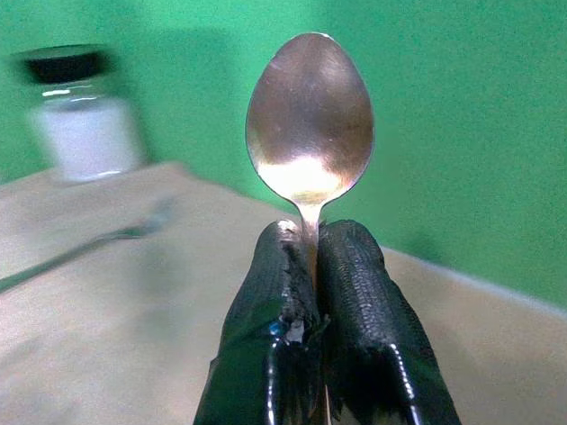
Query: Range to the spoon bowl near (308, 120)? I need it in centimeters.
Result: 11.0 centimeters
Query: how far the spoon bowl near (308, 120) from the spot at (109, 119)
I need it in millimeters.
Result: 389 millimeters
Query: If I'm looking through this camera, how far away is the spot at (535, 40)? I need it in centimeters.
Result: 19.4 centimeters
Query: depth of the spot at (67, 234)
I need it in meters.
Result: 0.367 meters
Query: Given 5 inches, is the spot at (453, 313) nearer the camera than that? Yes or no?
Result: no
